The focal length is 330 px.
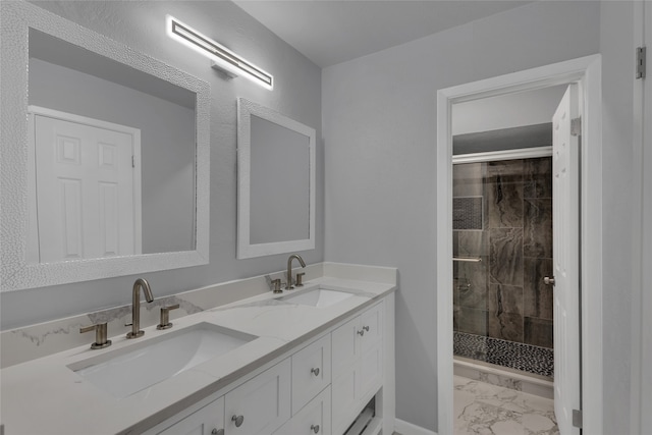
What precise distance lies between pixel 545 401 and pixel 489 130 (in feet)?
7.03

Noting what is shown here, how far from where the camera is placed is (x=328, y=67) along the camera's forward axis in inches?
92.7

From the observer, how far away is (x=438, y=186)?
192 centimetres

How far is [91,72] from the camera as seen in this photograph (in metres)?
1.15

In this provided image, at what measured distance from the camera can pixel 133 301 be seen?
116cm

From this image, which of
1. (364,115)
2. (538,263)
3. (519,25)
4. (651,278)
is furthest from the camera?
(538,263)

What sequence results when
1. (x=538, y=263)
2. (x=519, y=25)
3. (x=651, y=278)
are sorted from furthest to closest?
1. (x=538, y=263)
2. (x=519, y=25)
3. (x=651, y=278)

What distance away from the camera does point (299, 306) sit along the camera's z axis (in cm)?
156

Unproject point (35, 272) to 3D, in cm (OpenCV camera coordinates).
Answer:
(-89, 17, 100)

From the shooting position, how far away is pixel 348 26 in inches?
74.7

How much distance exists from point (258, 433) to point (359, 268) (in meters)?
1.30

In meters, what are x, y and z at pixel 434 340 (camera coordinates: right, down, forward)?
(0.64, 0.73, 1.94)

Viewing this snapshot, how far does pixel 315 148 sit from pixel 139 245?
4.37 ft

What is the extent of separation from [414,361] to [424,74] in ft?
5.72

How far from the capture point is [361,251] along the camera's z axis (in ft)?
7.26

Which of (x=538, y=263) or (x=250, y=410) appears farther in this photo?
(x=538, y=263)

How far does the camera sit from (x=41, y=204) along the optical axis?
103 centimetres

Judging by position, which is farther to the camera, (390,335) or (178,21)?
(390,335)

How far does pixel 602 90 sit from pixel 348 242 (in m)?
1.55

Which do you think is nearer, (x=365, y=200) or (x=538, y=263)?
(x=365, y=200)

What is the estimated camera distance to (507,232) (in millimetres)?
3223

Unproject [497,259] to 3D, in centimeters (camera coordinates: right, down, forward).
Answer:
(171, 42, 327)

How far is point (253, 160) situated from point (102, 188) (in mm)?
773
